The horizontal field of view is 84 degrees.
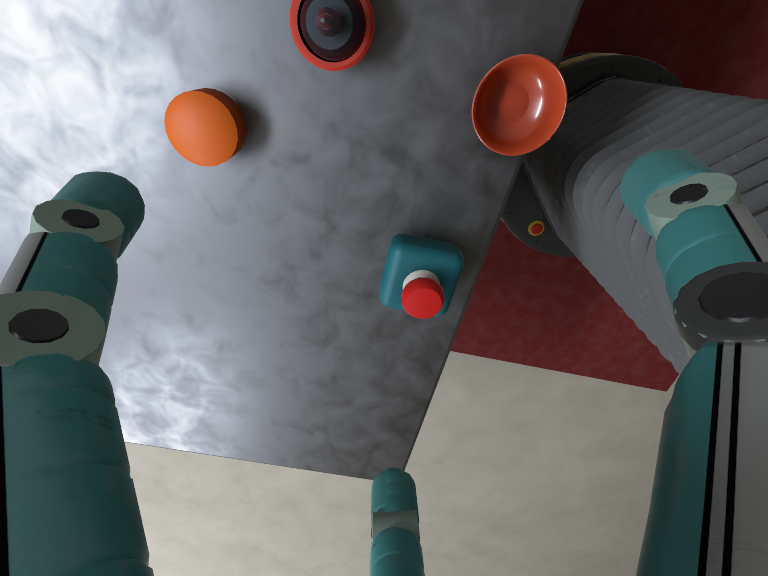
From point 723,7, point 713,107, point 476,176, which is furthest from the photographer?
point 723,7

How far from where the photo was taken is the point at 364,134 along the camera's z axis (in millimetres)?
573

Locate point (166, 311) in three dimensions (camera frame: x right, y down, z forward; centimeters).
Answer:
(-36.4, 3.9, 71.6)

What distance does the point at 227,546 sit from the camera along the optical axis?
2.56 metres

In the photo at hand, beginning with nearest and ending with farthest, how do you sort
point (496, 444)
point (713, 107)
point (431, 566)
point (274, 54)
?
1. point (274, 54)
2. point (713, 107)
3. point (496, 444)
4. point (431, 566)

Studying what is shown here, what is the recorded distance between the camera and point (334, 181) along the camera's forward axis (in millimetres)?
605

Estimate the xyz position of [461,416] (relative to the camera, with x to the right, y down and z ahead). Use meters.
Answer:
(0.364, 0.603, 2.009)

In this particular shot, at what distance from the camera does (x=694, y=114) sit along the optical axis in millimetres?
696

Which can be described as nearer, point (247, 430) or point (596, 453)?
point (247, 430)

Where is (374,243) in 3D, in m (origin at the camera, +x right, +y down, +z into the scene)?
(-0.014, -0.068, 0.652)

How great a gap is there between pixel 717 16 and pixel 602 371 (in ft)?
4.26

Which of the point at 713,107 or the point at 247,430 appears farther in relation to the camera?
the point at 247,430

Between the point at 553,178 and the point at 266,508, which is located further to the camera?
the point at 266,508

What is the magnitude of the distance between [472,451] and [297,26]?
2058mm

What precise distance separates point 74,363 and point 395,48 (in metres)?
0.55

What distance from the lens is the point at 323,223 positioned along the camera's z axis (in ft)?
2.09

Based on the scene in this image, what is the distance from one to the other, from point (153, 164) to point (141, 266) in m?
0.17

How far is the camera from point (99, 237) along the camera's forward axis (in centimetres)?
8.9

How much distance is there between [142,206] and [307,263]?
0.56m

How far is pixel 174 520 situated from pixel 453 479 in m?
1.60

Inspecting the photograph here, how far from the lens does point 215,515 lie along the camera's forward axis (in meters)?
2.41

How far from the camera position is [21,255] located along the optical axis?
0.08 meters

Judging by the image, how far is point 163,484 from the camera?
7.467ft
